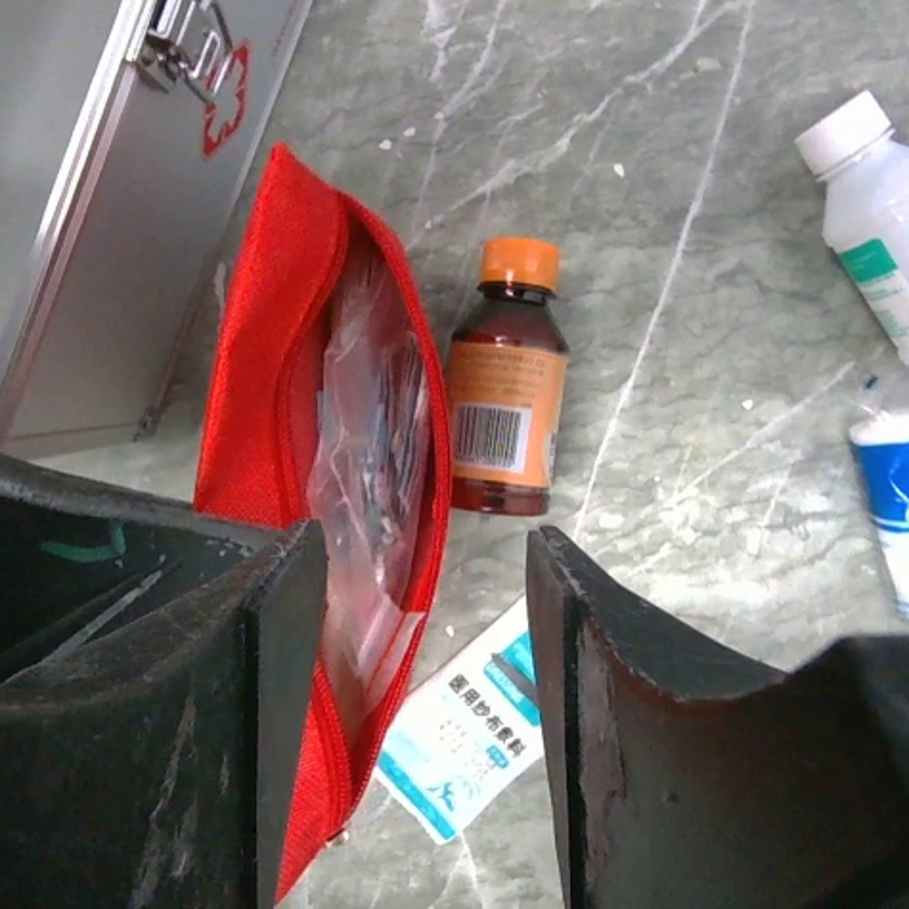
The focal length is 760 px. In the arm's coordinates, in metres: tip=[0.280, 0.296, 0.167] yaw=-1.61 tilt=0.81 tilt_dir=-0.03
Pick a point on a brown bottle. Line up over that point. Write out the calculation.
Brown bottle: pixel (509, 349)
Where the gripper would land: (446, 490)
Error right in the picture ≈ 0.020 m
Error up in the picture ≈ 0.044 m
Picture right, in the arm's axes = (cos(yaw), sin(yaw)) = (cos(-1.61), sin(-1.61)) = (-0.039, -0.999)
Picture up, in the arm's axes = (-sin(yaw), cos(yaw)) = (0.999, -0.039)
Move = error right × picture right + error up × picture up = 0.020 × (-0.039, -0.999) + 0.044 × (0.999, -0.039) = (0.043, -0.022) m
Target = tip + move = (0.280, 0.296) + (0.043, -0.022) = (0.323, 0.274) m
Length of the move = √(0.043² + (-0.022)²) = 0.048 m
Lined up to begin with (within 0.02 m)? 0.048 ≥ 0.02, so no
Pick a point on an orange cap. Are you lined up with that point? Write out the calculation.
Orange cap: pixel (519, 261)
Where the gripper would land: (446, 490)
Error right in the picture ≈ 0.024 m
Error up in the picture ≈ 0.075 m
Picture right, in the arm's axes = (cos(yaw), sin(yaw)) = (cos(-1.61), sin(-1.61)) = (-0.039, -0.999)
Picture up, in the arm's axes = (-sin(yaw), cos(yaw)) = (0.999, -0.039)
Move = error right × picture right + error up × picture up = 0.024 × (-0.039, -0.999) + 0.075 × (0.999, -0.039) = (0.074, -0.027) m
Target = tip + move = (0.280, 0.296) + (0.074, -0.027) = (0.354, 0.269) m
Length of the move = √(0.074² + (-0.027)²) = 0.079 m
Lined up (within 0.02 m)? 0.079 ≥ 0.02, so no
